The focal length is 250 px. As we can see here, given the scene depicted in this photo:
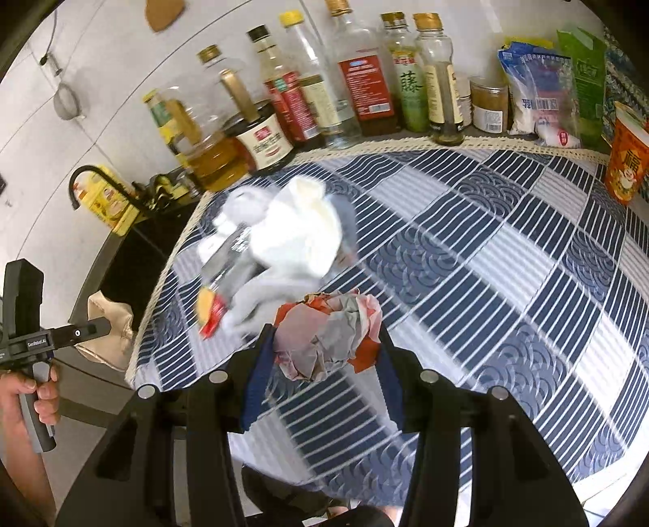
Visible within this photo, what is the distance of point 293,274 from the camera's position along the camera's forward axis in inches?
8.27

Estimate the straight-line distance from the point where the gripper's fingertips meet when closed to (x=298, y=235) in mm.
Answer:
102

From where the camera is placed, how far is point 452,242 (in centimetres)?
22.5

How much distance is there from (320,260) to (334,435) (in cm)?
14.8

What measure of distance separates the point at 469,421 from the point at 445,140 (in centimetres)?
35.8

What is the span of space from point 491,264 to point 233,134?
0.404 metres

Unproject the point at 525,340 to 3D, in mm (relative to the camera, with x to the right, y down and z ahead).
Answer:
(171, 60, 150)

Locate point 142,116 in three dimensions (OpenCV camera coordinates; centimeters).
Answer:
(-46.8, -39.9, 43.0)

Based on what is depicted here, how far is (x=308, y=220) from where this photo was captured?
20.4 cm

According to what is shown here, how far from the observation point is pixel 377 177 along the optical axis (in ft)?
1.028

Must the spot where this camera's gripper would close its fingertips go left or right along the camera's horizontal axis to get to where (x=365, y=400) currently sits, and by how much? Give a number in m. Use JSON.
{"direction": "right", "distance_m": 0.035}

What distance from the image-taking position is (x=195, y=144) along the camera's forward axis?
0.373 m

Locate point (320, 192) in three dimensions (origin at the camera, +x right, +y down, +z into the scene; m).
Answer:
(-0.001, -0.066, 0.210)

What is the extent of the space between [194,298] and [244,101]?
303mm

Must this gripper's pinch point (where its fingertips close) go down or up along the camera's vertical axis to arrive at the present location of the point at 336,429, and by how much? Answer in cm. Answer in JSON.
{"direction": "down", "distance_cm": 9.5}

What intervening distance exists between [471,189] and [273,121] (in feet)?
1.036

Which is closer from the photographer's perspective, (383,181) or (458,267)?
(458,267)

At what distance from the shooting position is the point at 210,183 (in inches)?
17.72

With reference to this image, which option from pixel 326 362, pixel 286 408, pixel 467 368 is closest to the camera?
pixel 326 362

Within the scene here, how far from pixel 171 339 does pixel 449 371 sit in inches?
13.24

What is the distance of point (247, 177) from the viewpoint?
444mm

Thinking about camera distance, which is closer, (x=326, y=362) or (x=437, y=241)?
(x=326, y=362)

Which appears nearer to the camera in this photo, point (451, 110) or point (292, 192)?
point (292, 192)

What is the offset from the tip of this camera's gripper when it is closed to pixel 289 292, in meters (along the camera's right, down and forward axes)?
(-0.028, -0.017, 0.081)

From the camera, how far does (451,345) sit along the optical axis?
0.582ft

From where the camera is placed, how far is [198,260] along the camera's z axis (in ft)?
1.187

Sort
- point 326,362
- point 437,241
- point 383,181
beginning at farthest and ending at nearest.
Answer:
point 383,181, point 437,241, point 326,362
